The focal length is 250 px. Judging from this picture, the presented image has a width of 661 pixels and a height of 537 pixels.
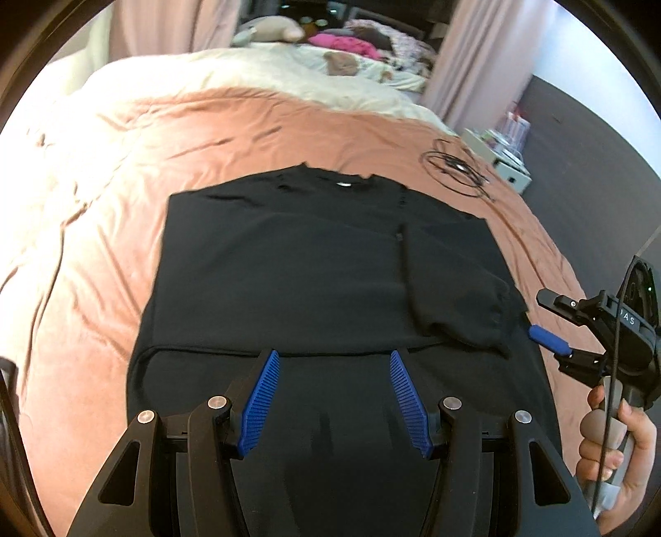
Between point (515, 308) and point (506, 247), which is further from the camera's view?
point (506, 247)

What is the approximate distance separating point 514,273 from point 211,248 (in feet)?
1.818

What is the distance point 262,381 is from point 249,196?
1.129ft

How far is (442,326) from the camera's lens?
294 millimetres

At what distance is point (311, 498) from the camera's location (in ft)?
0.526

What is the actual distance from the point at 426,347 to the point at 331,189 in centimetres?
30.1

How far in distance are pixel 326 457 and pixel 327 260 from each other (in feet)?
0.742

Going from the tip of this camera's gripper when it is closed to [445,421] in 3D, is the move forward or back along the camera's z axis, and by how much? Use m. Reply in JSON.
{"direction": "back", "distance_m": 0.063}

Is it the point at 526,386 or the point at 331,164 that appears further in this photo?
the point at 331,164

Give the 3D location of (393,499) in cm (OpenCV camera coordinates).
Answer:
(5.9, 20.1, 16.9)

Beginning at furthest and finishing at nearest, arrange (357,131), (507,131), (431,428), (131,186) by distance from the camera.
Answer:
(507,131)
(357,131)
(131,186)
(431,428)

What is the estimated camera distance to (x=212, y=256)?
11.12 inches

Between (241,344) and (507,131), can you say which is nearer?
(241,344)

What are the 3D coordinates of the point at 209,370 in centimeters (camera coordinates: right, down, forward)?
(-11.5, 7.9, 20.9)

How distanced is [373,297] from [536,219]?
0.782 metres

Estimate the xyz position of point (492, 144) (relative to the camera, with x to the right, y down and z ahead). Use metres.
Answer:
(0.956, -0.844, 1.097)

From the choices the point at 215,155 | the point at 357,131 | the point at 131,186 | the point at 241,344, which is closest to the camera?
the point at 241,344

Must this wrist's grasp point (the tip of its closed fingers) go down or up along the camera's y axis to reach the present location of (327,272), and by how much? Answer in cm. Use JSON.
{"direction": "up", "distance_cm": 5.1}

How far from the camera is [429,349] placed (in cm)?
27.8

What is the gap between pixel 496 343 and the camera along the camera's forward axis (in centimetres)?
29.9

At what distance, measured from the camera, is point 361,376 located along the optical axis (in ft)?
0.787

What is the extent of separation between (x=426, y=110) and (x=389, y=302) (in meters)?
0.861

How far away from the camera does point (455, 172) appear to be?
612 millimetres

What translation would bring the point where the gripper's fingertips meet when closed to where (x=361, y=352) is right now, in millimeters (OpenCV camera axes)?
(31, 34, 126)

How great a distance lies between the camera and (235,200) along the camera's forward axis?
35.7 cm

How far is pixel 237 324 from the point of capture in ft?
0.794

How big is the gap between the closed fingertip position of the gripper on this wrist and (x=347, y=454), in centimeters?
13.3
